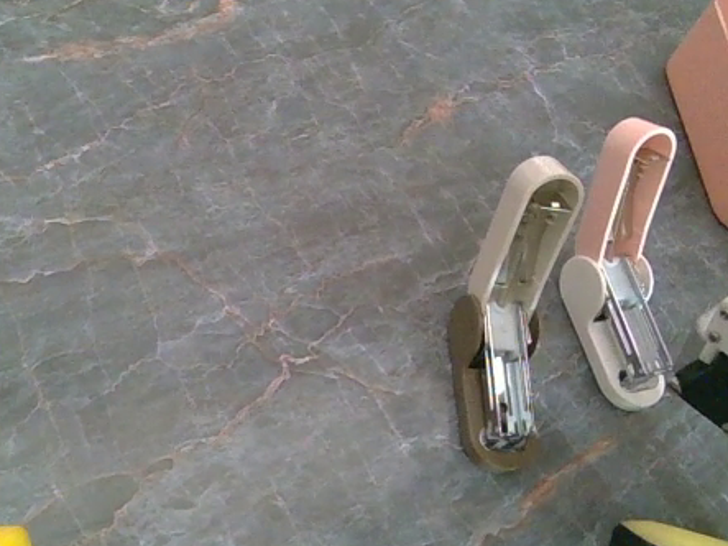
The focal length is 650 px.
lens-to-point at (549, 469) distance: 25.0 centimetres
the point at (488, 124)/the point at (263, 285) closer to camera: the point at (263, 285)
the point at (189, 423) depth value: 21.7 centimetres
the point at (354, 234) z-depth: 27.3 centimetres
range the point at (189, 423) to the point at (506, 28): 27.0 centimetres
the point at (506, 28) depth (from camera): 36.3 centimetres
